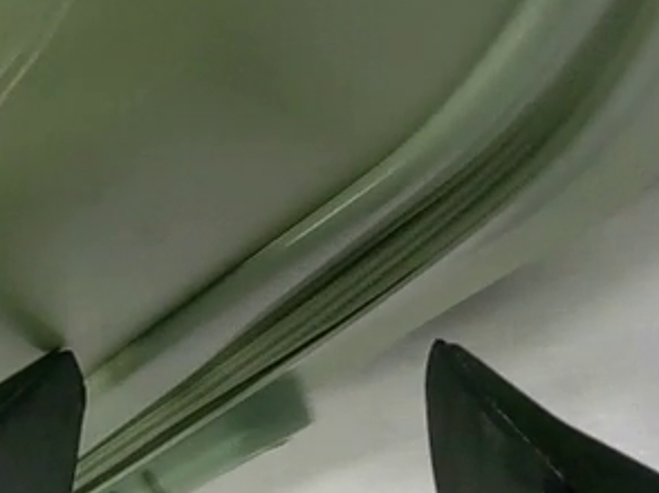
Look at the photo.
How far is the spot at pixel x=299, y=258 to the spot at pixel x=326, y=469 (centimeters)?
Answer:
17.3
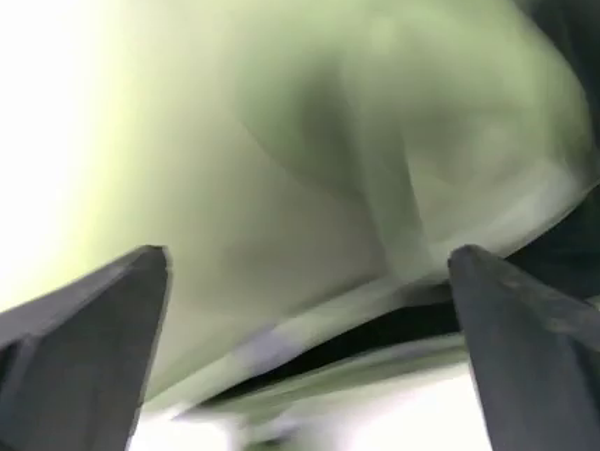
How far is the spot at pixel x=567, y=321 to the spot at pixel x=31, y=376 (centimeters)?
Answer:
8.9
